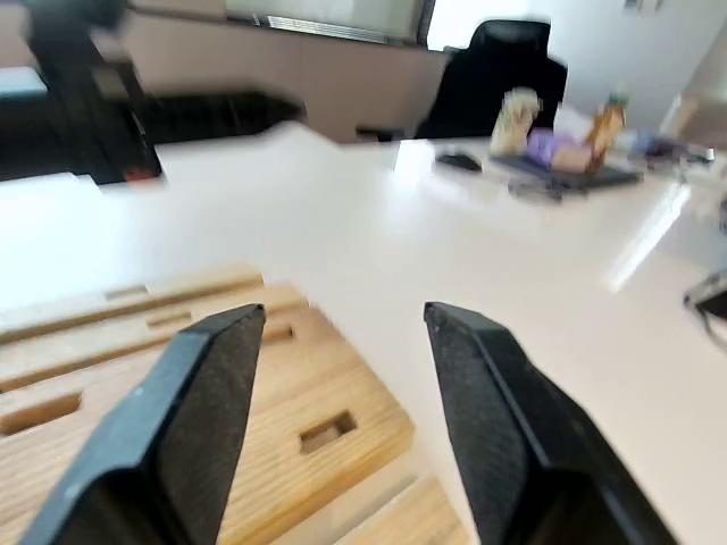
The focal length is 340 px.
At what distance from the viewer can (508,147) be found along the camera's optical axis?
0.877 meters

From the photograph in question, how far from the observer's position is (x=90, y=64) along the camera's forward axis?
133 mm

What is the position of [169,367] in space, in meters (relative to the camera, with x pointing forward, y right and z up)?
(0.066, -0.035, -0.014)

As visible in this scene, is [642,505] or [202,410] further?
[202,410]

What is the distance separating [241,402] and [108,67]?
0.147 m

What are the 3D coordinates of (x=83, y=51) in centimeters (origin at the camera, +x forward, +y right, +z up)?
(13.1, -10.4, 9.3)

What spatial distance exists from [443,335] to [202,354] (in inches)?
2.29

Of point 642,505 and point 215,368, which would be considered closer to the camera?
point 642,505

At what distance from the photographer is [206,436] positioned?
2.64 inches

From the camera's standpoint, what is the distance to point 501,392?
0.201 feet

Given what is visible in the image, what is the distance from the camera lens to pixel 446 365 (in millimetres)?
87

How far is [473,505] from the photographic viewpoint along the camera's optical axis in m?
0.070

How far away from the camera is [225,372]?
0.076 metres

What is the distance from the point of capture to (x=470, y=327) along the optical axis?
7.5cm

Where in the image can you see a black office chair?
(500, 74)

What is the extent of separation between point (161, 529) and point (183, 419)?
1.9cm

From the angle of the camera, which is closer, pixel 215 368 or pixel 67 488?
pixel 67 488
